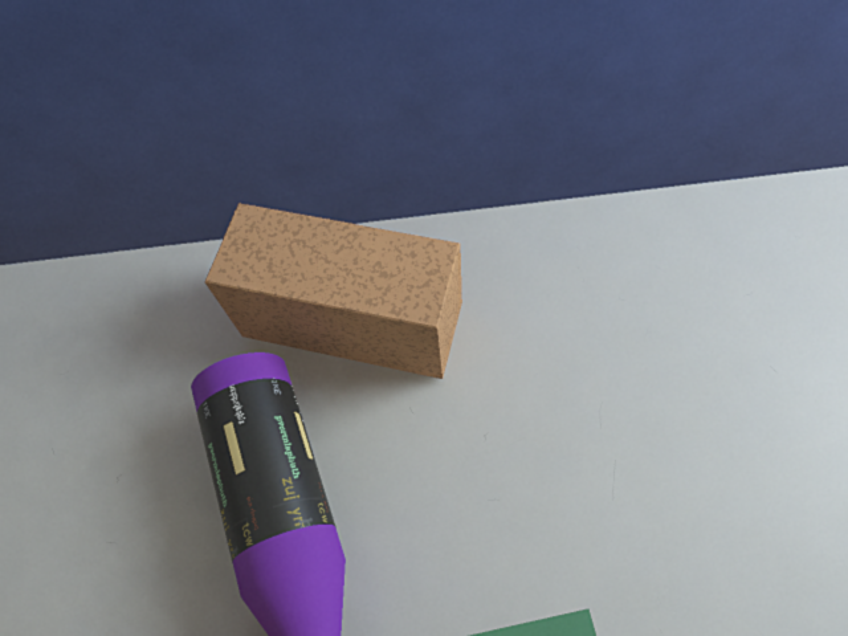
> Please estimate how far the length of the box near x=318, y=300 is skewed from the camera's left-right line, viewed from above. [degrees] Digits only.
14
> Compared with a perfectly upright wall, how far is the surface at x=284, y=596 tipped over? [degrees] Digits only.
68
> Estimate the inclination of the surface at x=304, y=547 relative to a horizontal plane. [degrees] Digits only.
28
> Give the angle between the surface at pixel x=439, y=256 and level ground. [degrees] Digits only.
0
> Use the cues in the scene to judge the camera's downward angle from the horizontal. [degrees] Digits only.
64
